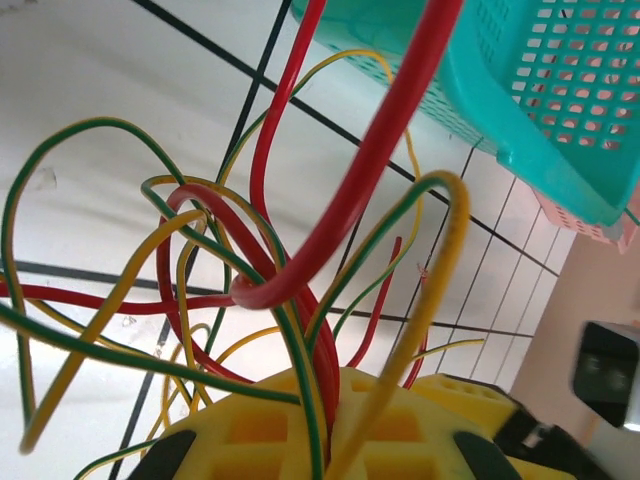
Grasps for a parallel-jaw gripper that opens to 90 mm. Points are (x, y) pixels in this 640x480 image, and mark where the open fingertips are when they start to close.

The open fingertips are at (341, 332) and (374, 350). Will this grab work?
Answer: Yes

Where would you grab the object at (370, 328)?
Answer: [[355, 323], [377, 331]]

